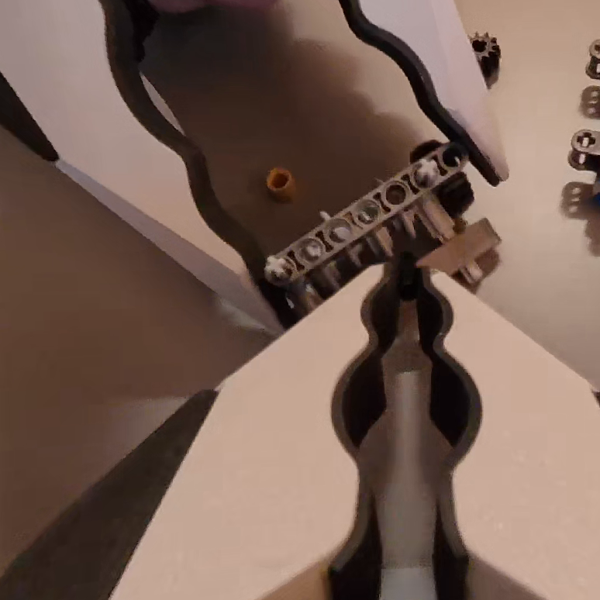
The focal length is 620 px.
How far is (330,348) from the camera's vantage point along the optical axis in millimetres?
104

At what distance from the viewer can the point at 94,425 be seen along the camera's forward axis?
18.0cm

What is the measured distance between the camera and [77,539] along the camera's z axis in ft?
0.249

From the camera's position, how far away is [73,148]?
0.470ft

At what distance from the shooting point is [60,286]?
20.1 centimetres

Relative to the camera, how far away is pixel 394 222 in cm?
15.0

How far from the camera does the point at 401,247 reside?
0.520ft
